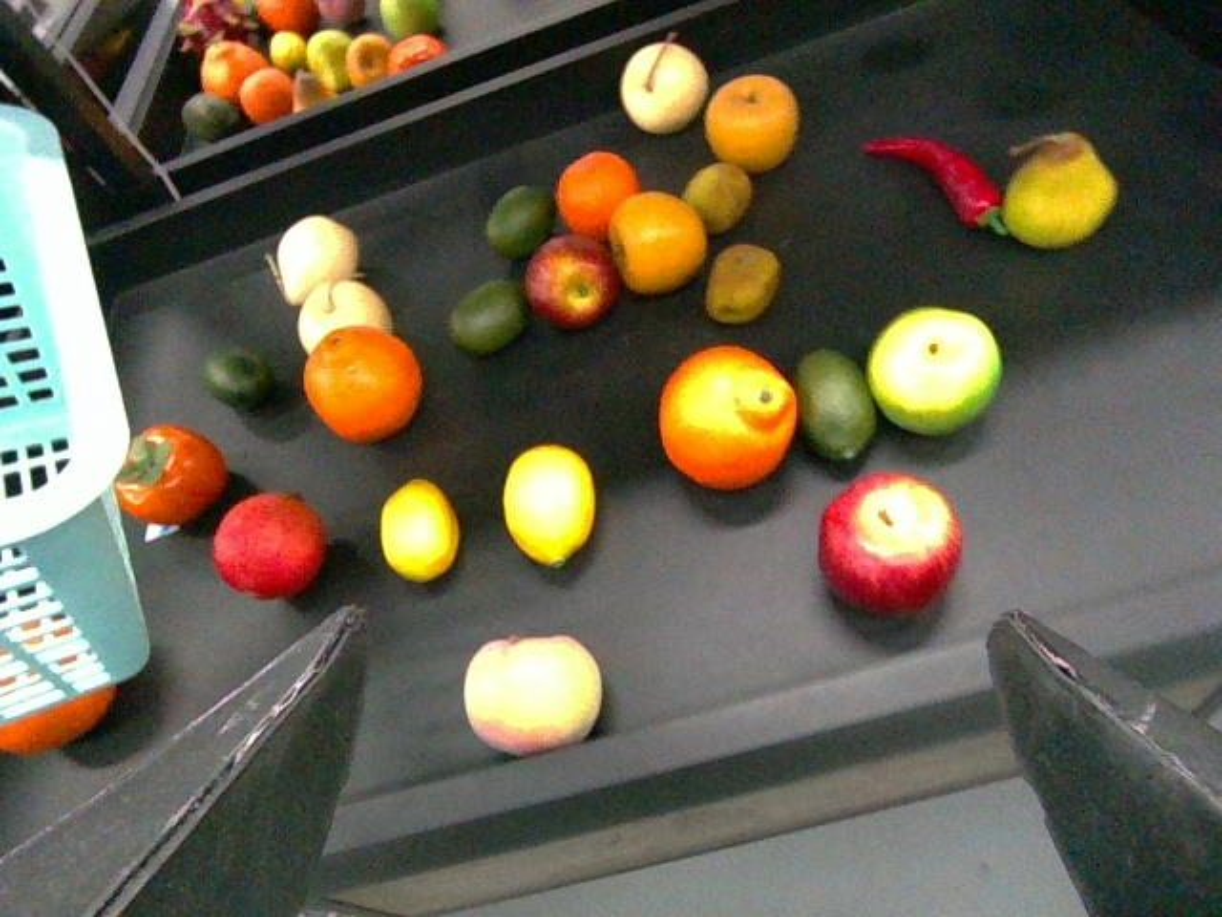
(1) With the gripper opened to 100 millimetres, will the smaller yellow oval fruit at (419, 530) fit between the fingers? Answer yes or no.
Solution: Yes
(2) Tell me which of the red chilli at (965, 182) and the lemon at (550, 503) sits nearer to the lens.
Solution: The lemon
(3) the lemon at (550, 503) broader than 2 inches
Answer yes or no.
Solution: Yes
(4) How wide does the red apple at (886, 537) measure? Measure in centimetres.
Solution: Roughly 7.7 centimetres
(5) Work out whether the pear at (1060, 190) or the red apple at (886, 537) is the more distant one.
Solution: The pear
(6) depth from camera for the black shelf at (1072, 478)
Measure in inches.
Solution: Roughly 18.8 inches
